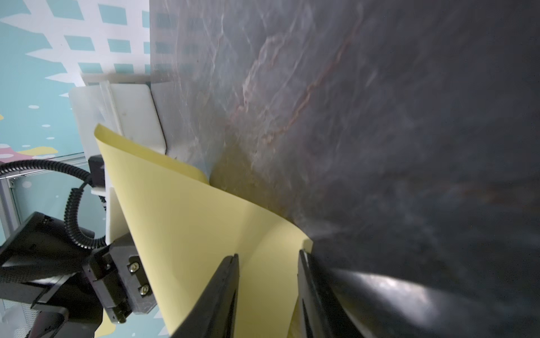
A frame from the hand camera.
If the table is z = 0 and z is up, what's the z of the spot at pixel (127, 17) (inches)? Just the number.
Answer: 0.8
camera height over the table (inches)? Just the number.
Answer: 2.3
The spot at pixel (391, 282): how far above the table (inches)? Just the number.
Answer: 0.0
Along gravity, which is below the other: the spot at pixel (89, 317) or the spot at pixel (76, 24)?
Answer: spot at pixel (76, 24)
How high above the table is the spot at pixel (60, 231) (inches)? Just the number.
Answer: 5.8
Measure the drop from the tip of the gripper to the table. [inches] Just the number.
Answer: 0.8
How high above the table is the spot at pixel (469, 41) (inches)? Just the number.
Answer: 0.0
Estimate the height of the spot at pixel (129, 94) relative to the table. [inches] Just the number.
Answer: 1.6
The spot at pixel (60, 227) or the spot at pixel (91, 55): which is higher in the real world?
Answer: spot at pixel (60, 227)
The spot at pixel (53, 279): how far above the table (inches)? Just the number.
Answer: 6.5
